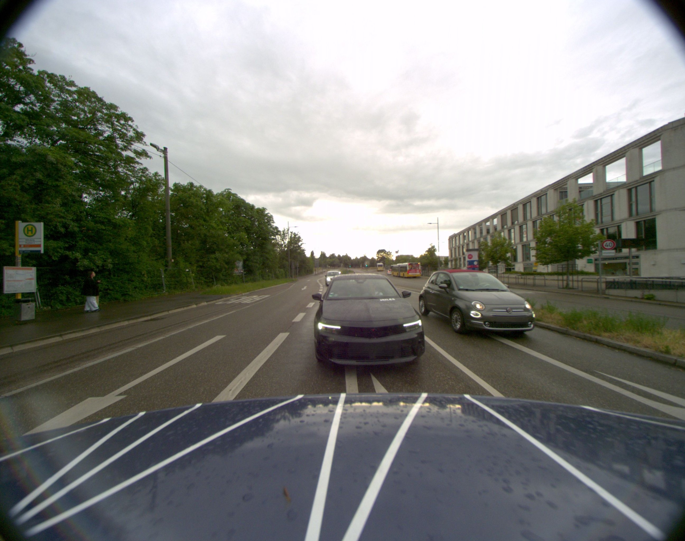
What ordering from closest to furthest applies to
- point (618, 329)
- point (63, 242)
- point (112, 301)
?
point (618, 329) < point (63, 242) < point (112, 301)

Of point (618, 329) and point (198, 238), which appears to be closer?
point (618, 329)

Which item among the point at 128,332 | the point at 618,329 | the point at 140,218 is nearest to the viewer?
the point at 618,329

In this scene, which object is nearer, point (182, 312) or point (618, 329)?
point (618, 329)

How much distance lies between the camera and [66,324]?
8.35 metres

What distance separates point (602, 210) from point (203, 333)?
45862mm

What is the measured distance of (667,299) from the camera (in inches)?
442

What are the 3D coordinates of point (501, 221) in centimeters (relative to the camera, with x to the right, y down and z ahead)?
(3665, -1205, 5585)

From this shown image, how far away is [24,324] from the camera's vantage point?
25.4 feet

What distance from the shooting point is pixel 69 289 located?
11506 millimetres

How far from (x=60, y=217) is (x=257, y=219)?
27637 mm

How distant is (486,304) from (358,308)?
3.12 m

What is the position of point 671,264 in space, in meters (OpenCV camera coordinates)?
(32.20, -0.83, 23.63)

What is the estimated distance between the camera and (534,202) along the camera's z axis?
4391 cm

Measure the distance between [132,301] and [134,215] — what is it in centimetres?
645

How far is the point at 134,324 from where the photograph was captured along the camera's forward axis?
29.1 ft

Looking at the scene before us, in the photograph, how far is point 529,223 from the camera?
45640 mm

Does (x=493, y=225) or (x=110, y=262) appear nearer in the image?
(x=110, y=262)

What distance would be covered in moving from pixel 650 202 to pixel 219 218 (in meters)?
48.6

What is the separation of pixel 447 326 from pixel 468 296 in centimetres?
130

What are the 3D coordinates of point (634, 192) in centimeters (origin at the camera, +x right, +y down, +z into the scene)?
(3278, -906, 2710)

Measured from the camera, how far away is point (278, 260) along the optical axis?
47000mm

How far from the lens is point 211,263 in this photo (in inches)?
908
